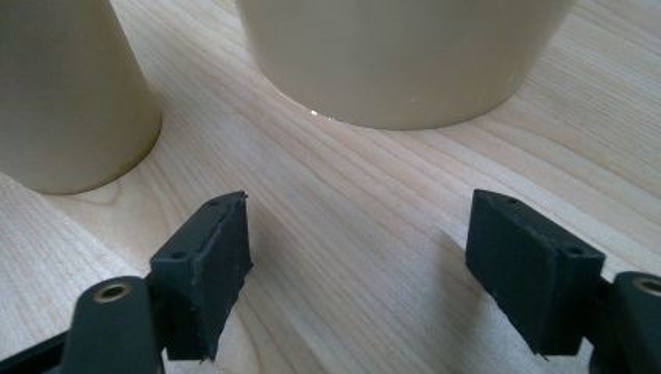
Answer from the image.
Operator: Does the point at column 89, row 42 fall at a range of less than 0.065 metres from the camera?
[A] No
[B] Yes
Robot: [A]
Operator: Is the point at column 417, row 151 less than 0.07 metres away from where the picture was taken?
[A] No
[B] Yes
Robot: [A]
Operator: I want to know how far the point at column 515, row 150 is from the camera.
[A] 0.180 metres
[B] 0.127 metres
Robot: [B]
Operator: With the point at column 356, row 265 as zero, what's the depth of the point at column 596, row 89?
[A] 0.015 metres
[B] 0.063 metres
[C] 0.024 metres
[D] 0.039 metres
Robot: [D]
